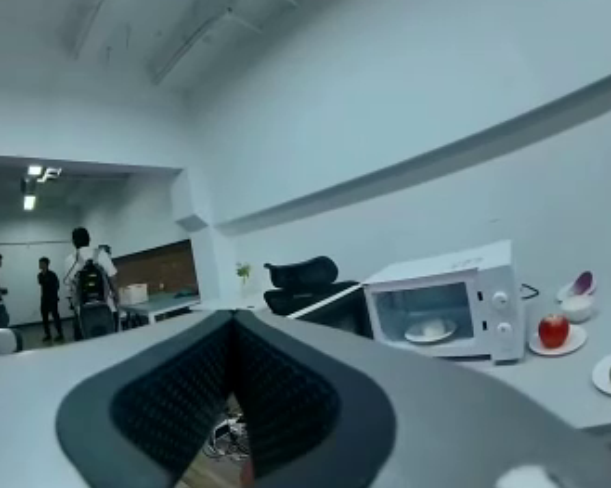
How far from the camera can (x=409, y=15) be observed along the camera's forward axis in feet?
4.62

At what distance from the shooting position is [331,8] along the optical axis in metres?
1.66

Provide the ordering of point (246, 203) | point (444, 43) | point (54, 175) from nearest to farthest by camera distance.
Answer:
point (444, 43)
point (246, 203)
point (54, 175)

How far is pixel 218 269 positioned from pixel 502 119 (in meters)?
2.59

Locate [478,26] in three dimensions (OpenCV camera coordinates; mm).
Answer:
(1063, -1144, 1225)

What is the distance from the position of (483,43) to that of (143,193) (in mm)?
4338

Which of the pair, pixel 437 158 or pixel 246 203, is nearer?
pixel 437 158

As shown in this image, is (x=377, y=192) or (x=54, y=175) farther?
(x=54, y=175)

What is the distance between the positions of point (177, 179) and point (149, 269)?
201.1 cm

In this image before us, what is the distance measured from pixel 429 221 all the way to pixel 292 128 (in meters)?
1.20

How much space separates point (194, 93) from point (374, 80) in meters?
2.14

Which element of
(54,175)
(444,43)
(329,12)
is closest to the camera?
(444,43)

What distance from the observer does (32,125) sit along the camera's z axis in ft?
4.71

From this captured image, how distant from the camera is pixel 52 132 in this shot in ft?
5.20

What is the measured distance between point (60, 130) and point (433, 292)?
2.77 meters

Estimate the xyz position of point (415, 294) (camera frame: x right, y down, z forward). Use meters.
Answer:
(0.411, 0.195, 1.081)

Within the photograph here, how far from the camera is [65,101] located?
164.9 cm

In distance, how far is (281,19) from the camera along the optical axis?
190.9 cm

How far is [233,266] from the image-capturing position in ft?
9.45

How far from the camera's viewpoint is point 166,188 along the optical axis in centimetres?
335.8

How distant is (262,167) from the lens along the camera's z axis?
2.30m

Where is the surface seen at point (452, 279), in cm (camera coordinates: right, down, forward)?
(38.4, 10.2, 73.8)

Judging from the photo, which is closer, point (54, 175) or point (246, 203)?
point (246, 203)
